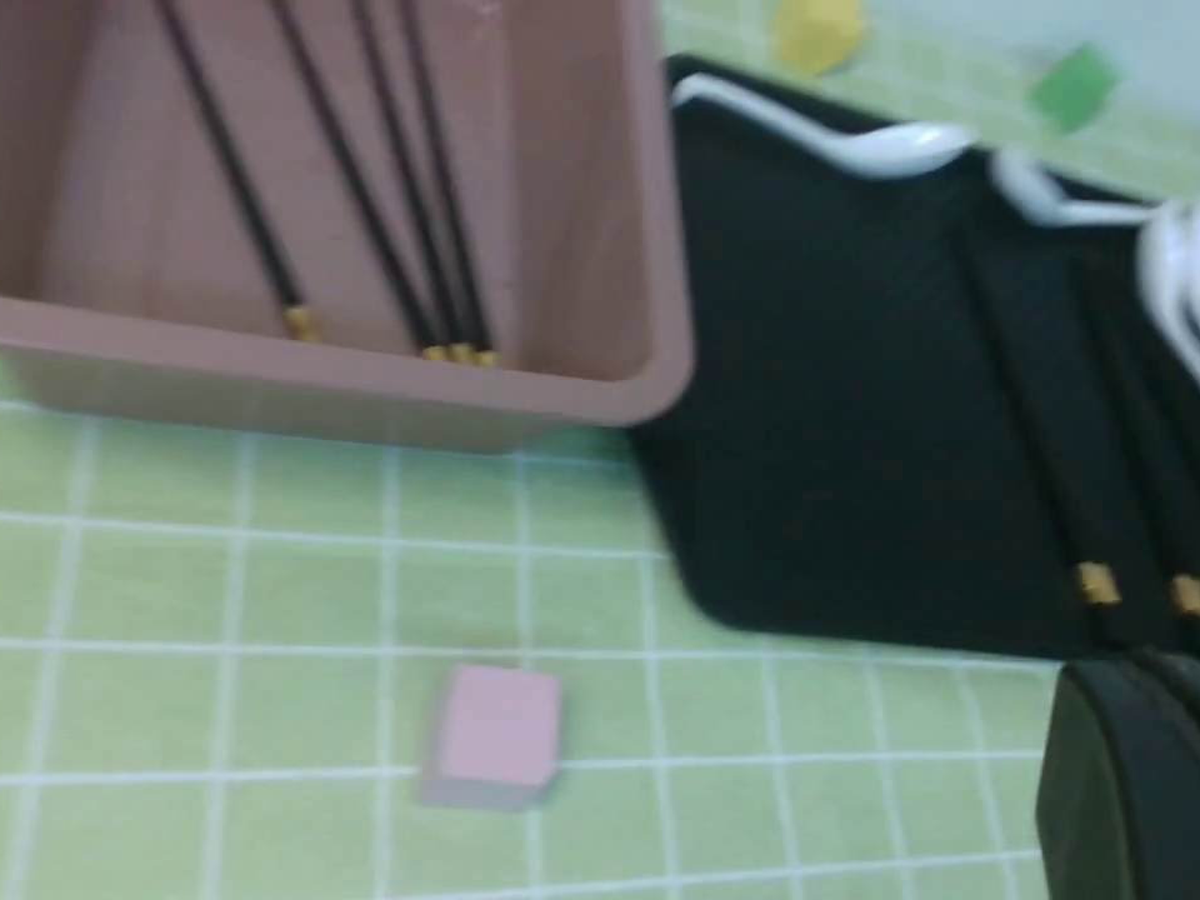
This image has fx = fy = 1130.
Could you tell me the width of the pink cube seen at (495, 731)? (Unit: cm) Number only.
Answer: 3.8
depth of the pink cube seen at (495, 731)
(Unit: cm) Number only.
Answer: 33.9
